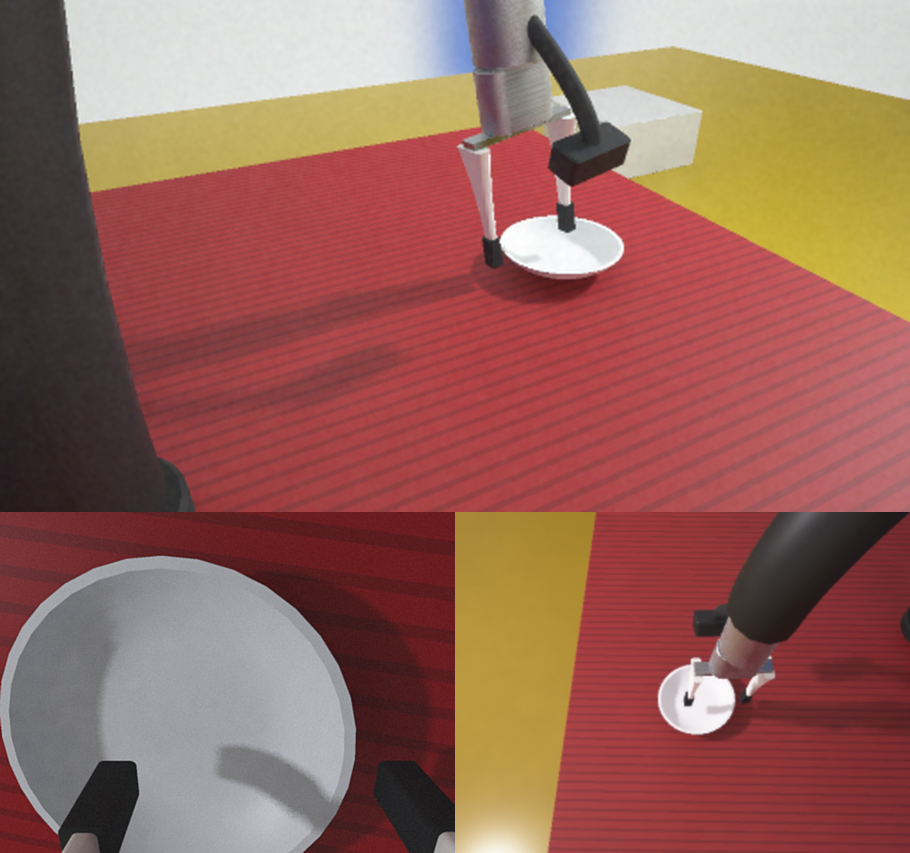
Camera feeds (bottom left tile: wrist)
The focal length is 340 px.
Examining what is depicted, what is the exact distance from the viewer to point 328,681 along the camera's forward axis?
9.1 centimetres

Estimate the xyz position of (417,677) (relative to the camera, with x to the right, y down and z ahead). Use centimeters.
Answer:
(5.9, -0.1, 10.7)

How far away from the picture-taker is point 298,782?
0.360ft

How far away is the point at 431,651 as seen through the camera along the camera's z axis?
10.4cm

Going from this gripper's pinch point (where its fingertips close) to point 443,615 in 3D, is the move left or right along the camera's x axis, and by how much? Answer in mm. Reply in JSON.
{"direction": "right", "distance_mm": 55}

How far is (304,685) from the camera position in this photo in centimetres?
10.0

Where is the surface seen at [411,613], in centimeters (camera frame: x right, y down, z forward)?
(5.5, -2.1, 10.2)

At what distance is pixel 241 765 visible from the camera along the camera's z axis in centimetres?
11.8

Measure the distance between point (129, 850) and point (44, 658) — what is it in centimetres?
7.1

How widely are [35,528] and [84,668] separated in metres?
0.046

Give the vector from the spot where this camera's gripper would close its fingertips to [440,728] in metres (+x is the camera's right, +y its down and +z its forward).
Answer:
(0.060, -0.013, 0.011)

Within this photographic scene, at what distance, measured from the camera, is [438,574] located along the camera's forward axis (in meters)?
0.098

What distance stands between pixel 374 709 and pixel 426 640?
1.02 inches

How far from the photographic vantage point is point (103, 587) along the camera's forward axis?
0.303 feet

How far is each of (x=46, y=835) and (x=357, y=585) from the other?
0.499 feet

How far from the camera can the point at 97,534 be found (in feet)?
0.346

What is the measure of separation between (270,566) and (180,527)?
29 mm

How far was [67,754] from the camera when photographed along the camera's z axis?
0.118 m

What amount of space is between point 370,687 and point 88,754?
9.8 cm

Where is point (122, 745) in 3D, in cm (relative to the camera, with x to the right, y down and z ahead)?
(-3.7, 2.3, 12.1)

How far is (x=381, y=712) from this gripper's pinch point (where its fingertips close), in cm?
4.7
